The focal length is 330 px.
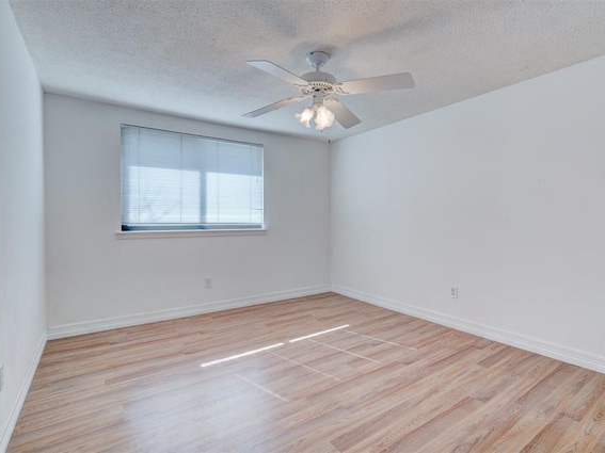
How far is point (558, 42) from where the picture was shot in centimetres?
208

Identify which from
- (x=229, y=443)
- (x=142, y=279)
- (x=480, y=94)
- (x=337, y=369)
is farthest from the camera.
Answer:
(x=142, y=279)

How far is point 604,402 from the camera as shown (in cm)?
193

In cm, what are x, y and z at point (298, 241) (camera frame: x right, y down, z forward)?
(-5, 21, 464)

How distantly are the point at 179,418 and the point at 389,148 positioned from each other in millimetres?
3403

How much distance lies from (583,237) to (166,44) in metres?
3.24

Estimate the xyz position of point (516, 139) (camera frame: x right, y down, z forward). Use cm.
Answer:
(185, -75, 276)

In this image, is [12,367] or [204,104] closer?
[12,367]

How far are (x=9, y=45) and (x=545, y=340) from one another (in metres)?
4.11

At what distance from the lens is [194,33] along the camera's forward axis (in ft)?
6.73

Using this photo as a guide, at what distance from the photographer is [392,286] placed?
398 cm

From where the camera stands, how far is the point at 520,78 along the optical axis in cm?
263

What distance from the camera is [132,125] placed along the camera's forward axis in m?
3.48

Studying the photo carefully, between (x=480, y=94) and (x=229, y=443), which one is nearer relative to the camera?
(x=229, y=443)

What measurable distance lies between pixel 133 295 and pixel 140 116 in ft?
6.19

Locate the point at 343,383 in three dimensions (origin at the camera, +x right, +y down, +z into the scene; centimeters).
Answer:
(28, 107, 224)

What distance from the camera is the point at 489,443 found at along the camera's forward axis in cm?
161

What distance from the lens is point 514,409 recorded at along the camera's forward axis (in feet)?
6.19

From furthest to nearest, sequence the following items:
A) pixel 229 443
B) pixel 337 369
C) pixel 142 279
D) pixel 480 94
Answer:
pixel 142 279 > pixel 480 94 > pixel 337 369 > pixel 229 443

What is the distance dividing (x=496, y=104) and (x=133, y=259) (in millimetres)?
3852

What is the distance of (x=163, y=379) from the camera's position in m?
2.33

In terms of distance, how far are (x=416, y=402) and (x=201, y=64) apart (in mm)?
2745
